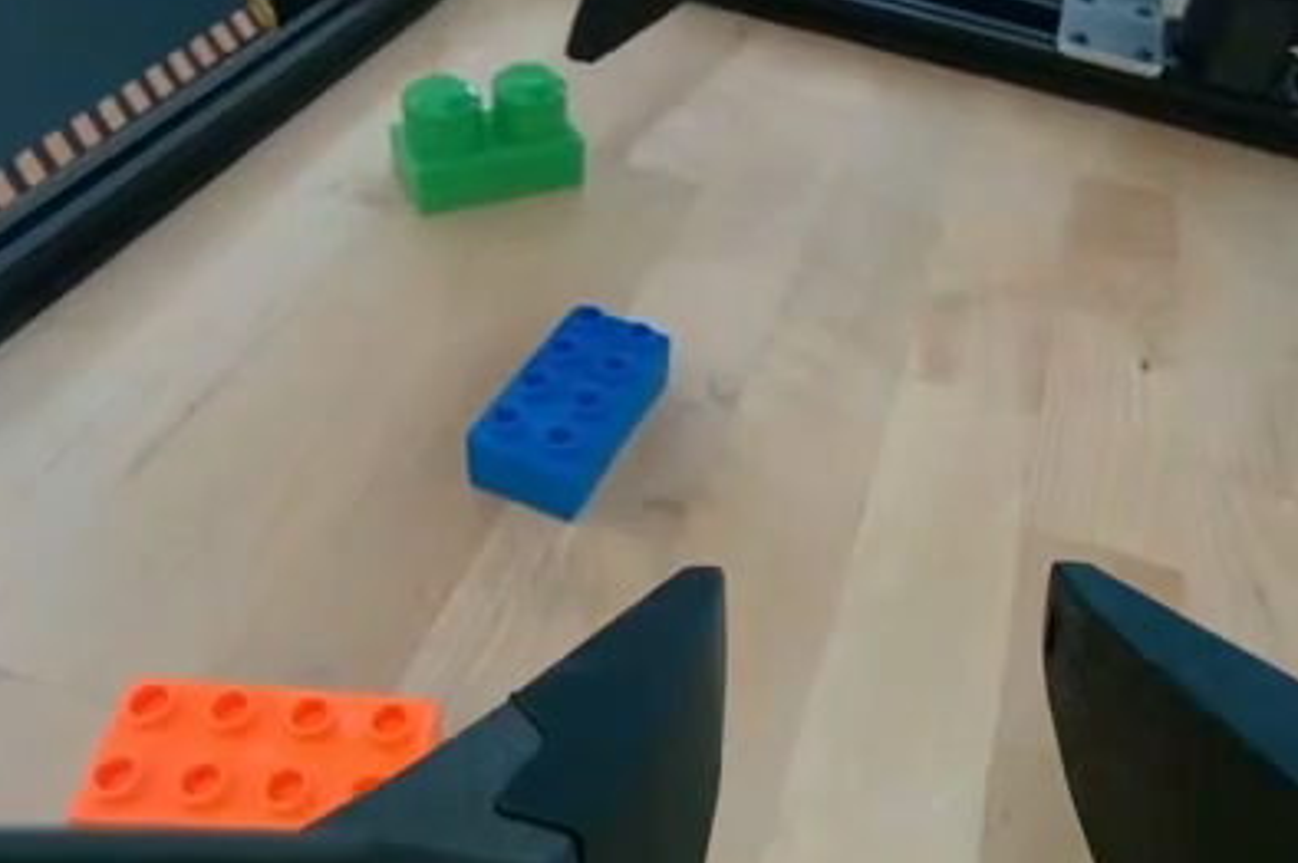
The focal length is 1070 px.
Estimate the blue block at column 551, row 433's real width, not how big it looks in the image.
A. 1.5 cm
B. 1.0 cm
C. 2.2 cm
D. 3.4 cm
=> D.
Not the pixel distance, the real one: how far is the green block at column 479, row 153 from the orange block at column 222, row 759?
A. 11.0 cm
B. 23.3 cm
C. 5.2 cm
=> B.
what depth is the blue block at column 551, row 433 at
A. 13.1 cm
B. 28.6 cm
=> B.
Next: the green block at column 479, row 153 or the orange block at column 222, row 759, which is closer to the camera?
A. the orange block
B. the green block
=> A.
